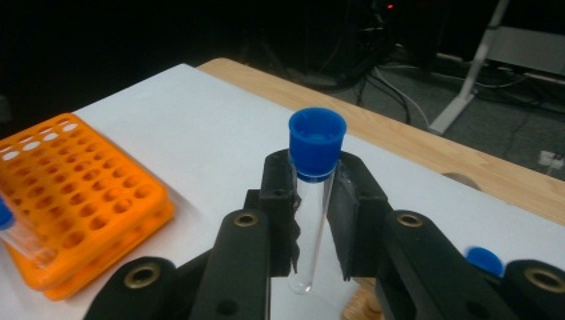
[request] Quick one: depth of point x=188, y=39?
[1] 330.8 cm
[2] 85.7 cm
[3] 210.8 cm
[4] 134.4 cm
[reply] 4
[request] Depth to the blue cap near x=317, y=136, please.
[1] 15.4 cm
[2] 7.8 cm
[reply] 2
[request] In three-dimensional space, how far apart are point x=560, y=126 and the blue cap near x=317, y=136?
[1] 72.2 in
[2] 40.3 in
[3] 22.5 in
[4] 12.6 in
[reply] 1
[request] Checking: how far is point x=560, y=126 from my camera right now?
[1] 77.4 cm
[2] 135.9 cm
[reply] 2
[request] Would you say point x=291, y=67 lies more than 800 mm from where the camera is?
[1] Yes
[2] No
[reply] 1
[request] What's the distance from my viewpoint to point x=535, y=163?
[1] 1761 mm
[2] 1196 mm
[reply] 2
